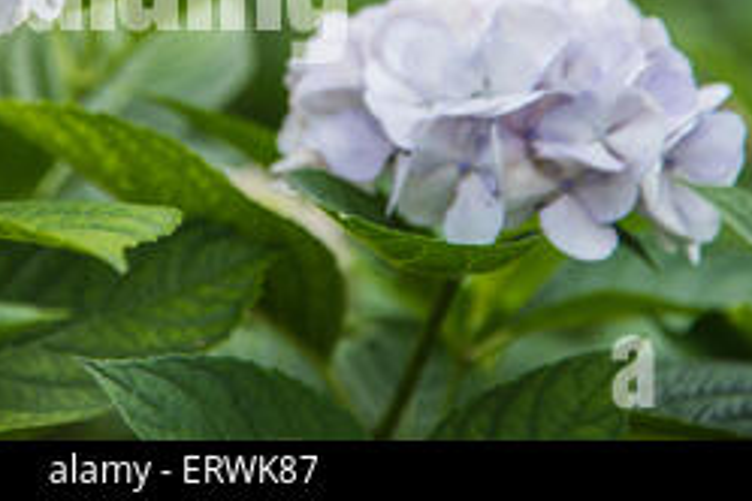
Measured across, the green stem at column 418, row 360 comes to 0.005 metres.
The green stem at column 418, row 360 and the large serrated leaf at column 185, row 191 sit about 0.094 metres from each other.
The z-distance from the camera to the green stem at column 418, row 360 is 0.746 metres.
